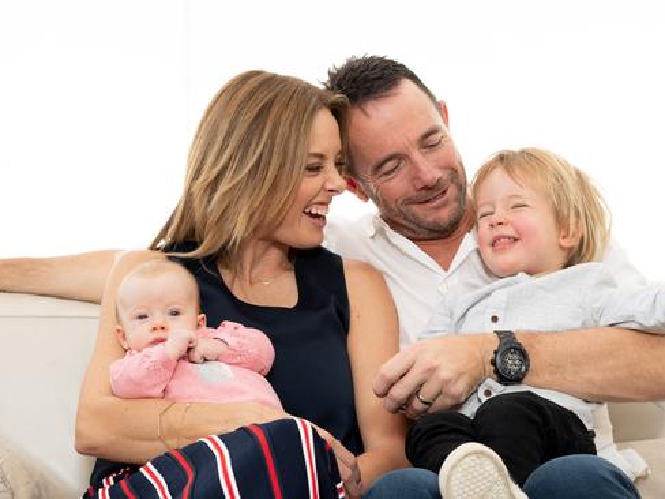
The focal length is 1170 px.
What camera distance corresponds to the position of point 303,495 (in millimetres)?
1706

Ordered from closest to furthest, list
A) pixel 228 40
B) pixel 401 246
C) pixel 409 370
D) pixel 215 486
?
pixel 215 486 < pixel 409 370 < pixel 401 246 < pixel 228 40

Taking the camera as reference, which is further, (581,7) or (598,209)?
(581,7)

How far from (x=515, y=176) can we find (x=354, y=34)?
2383 mm

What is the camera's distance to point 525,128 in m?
4.48

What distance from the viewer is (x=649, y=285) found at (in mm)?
2309

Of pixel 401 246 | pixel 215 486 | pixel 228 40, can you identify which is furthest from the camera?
pixel 228 40

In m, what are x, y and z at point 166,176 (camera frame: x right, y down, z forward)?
(-0.64, -0.28, 4.48)

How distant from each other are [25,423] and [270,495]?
30.5 inches

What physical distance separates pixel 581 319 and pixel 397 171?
55cm

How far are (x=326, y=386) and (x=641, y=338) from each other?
1.85ft

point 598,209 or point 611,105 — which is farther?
point 611,105

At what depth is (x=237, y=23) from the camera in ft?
14.7

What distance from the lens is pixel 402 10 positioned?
445cm

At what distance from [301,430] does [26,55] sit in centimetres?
314

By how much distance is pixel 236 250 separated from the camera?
86.7 inches

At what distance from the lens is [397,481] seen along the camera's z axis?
1683mm

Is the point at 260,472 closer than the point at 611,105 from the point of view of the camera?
Yes

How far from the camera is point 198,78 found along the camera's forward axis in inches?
176

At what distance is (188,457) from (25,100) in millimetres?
3063

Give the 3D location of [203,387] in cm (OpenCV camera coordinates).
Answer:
(-22, 23, 198)

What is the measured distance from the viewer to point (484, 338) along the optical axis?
2.02 metres

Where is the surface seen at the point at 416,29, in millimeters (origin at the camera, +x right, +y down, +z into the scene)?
(320, -841, 4450)
